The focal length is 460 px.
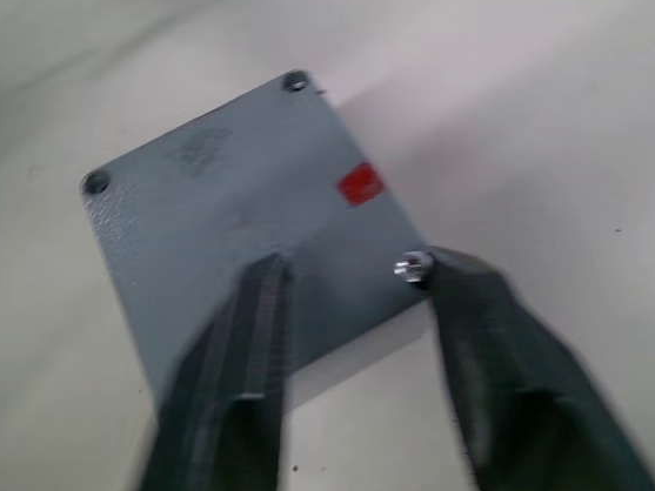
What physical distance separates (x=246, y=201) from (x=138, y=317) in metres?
0.038

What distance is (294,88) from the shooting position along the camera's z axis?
129mm

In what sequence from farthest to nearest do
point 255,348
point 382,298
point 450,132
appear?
point 450,132 → point 382,298 → point 255,348

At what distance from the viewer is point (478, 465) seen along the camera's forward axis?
71 millimetres

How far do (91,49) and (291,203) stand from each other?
18.2cm

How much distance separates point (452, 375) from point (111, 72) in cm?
21.7

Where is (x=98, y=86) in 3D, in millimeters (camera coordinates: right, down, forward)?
(-110, -77, 217)

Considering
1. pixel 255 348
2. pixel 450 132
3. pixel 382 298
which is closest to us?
pixel 255 348

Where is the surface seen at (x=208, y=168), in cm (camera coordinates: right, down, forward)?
(-3.1, -2.0, 12.1)

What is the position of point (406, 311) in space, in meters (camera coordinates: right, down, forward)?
(0.017, 0.015, 0.101)

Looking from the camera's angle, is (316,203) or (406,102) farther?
(406,102)

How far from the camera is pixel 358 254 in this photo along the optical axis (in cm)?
10.5

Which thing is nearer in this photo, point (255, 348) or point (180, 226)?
point (255, 348)

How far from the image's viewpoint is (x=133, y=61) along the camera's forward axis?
0.220 metres

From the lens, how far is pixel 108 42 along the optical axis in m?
0.228

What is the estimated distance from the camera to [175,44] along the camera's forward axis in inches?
8.69

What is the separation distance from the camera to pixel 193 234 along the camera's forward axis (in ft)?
0.372

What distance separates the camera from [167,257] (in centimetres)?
11.4

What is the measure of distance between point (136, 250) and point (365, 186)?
0.060m

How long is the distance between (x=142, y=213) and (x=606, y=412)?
0.351 feet

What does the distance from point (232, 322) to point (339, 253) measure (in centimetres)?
3.9

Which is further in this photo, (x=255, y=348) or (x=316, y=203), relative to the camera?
(x=316, y=203)

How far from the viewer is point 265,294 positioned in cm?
8.1
